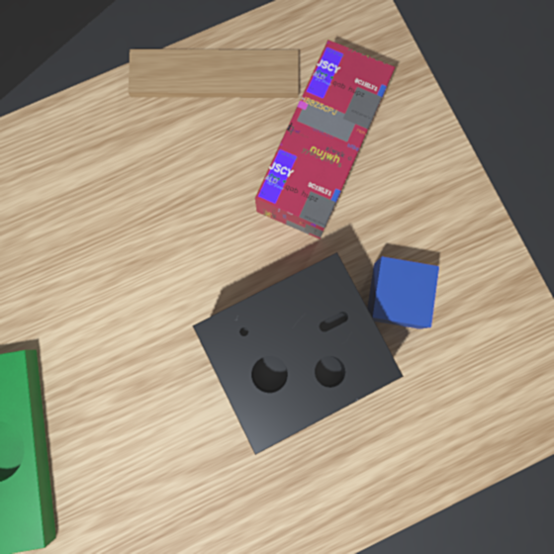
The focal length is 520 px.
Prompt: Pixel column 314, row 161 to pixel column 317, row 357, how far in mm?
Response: 132 millimeters

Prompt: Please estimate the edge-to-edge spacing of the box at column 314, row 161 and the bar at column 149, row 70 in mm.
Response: 8 millimeters

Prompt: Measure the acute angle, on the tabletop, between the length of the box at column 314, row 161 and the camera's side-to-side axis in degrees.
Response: 66 degrees

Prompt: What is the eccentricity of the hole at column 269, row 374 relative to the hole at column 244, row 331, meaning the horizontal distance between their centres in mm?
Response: 30 millimeters

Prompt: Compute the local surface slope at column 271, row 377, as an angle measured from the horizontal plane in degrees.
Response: 0 degrees

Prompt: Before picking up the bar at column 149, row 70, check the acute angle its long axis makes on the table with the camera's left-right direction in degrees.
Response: 0 degrees

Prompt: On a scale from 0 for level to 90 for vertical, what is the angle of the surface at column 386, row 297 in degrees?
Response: 0 degrees

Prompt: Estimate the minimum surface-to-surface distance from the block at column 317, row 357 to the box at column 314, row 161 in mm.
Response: 21 millimeters

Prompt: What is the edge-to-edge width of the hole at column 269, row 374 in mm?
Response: 22 millimeters

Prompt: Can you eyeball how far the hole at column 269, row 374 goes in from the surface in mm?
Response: 25 millimeters

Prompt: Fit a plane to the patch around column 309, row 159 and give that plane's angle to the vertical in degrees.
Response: 90 degrees

